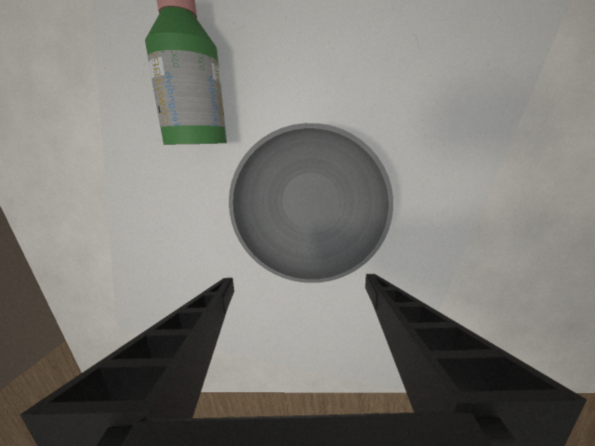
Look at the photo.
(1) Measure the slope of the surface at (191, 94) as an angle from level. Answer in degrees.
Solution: 31°
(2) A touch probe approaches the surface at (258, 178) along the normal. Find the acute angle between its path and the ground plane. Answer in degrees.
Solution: 56°
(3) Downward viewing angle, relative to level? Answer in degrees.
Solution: 71°
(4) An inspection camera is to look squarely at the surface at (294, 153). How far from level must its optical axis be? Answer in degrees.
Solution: 62°
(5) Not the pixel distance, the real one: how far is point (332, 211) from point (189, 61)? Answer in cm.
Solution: 19 centimetres
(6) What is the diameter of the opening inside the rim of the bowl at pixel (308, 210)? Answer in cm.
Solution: 15 centimetres
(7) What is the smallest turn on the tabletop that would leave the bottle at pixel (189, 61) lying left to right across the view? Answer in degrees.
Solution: 89°
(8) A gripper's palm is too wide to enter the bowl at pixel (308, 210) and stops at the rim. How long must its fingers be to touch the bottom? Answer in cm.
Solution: 4 centimetres
